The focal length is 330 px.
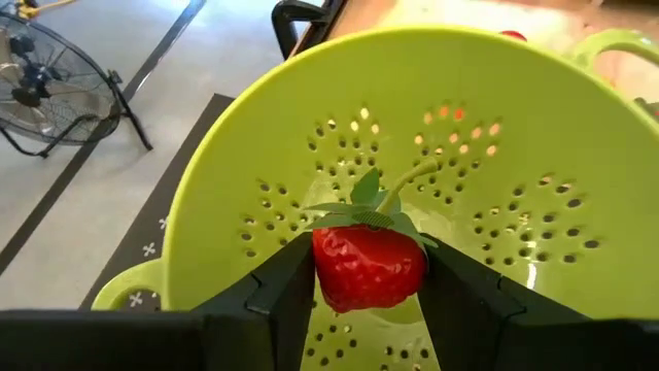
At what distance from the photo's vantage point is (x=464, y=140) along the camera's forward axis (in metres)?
0.145

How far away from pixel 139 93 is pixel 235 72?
474 mm

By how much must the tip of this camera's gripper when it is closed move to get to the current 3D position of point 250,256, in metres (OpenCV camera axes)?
(-0.043, 0.008, 0.024)

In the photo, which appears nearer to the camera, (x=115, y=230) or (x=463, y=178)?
(x=463, y=178)

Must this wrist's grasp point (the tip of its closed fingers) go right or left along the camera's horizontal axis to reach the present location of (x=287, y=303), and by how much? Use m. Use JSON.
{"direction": "left", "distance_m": 0.019}

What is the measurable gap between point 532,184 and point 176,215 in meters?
0.133

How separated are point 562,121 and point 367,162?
78 mm

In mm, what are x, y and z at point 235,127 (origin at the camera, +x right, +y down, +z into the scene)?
(-35, -22, 119)

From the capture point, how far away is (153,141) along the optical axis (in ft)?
4.778

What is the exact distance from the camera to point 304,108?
135 millimetres

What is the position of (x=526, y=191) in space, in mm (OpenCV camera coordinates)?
(79, 1, 135)

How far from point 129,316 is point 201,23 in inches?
81.68

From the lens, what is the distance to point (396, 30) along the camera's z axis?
123 mm

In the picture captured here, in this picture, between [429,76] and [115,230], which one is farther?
[115,230]

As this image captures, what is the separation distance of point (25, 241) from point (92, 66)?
0.756 m

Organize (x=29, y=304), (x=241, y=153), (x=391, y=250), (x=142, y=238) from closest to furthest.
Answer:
(x=391, y=250)
(x=241, y=153)
(x=142, y=238)
(x=29, y=304)

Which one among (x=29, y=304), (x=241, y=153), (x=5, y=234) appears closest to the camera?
(x=241, y=153)

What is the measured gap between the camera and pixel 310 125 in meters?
0.141

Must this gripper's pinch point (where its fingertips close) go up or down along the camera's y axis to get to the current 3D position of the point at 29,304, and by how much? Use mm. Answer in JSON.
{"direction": "down", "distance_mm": 401}

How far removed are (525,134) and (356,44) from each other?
0.074 meters

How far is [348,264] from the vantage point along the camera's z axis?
0.087 meters

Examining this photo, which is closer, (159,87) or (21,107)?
(21,107)

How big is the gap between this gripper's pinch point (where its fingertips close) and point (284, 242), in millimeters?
50

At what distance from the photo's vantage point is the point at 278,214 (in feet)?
0.483

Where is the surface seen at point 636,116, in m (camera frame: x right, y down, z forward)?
(0.092, -0.022, 0.100)

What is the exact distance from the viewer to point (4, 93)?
1220mm

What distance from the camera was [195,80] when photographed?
1592mm
